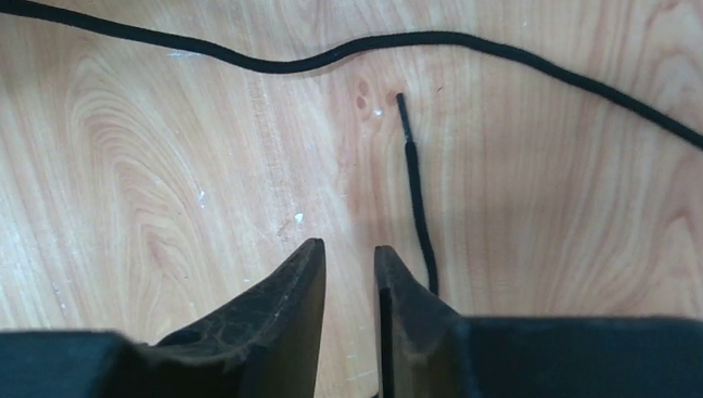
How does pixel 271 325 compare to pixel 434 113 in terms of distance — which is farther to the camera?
pixel 434 113

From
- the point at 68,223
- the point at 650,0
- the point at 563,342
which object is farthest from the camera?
the point at 68,223

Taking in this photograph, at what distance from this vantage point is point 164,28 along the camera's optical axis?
170 millimetres

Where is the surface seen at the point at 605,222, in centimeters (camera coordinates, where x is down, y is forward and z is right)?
(0.9, 16.4, 9.2)

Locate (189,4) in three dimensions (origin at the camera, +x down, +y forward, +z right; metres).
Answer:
(-0.069, 0.166, -0.057)

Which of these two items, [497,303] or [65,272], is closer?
[497,303]

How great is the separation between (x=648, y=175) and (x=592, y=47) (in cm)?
4.9

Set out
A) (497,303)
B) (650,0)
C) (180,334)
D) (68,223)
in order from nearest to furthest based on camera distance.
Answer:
(180,334) < (650,0) < (497,303) < (68,223)

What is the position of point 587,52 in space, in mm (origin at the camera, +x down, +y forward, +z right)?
(-48, 149, 78)

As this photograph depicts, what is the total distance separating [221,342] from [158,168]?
13.1cm

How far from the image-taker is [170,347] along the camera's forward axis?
2.76 inches

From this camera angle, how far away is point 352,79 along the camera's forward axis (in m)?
0.164

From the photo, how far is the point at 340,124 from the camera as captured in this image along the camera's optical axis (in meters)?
0.169

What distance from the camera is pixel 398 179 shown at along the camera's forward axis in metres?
0.172

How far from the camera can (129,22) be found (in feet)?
0.562

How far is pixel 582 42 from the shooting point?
14.9 cm

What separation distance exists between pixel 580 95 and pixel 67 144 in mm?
195

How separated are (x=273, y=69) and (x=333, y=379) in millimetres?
131

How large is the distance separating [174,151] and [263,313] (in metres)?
0.115

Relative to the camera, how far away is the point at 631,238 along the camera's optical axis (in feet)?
0.539

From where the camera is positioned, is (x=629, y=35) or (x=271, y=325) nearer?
(x=271, y=325)

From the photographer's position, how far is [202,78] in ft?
0.567

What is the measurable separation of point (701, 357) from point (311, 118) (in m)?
0.150
